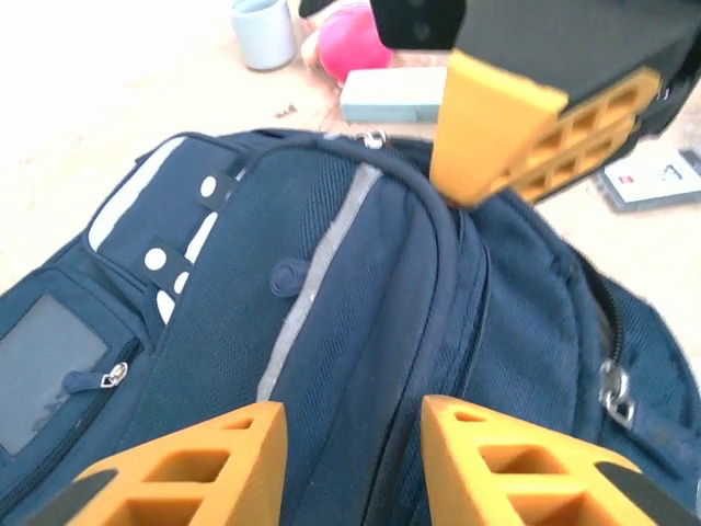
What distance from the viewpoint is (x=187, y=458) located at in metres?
0.072

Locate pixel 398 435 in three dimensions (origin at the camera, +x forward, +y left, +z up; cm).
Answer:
(10.6, -1.3, -4.4)

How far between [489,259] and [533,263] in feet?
0.043

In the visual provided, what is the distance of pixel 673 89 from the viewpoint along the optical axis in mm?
130

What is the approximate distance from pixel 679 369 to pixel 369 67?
442mm

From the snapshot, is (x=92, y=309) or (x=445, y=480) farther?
(x=92, y=309)

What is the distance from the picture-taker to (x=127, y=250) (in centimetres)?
31.0

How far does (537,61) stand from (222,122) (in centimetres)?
45.4

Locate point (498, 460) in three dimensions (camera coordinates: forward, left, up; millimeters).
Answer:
(73, -26, -34)

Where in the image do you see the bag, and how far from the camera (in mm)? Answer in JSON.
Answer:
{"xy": [330, 329], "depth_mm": 132}

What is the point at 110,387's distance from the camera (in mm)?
251

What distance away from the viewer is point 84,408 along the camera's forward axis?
9.68 inches

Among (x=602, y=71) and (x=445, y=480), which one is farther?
(x=602, y=71)

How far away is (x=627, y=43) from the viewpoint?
4.21 inches

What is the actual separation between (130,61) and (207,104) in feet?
0.714

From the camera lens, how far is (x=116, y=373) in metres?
0.254

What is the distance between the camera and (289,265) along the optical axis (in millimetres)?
150
